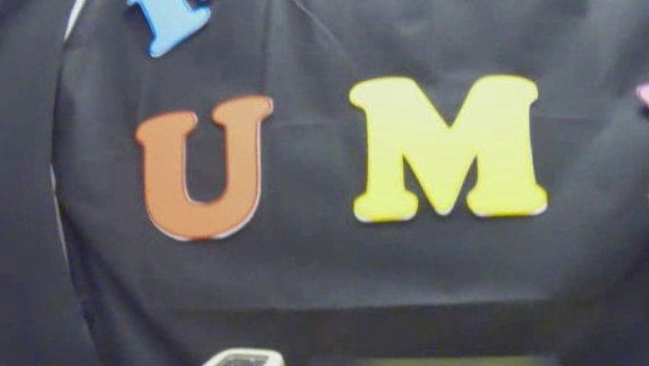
Question: From where this photo was taken, how far away is the surface at column 482, row 59 in m? Roughly is fine.
Answer: 0.76

Question: distance from camera to the surface at column 603, row 176 in m? Roughly is fine.
Answer: 0.65

Question: What depth does the camera see the surface at column 534, row 285 at in m? Roughly is fine.
Answer: 0.66

Question: What's the camera's distance to the surface at column 316, row 69 in m? Roughly is fine.
Answer: 0.83

Question: depth of the surface at column 514, row 104
(in m) Roughly is fine.
Answer: 0.73

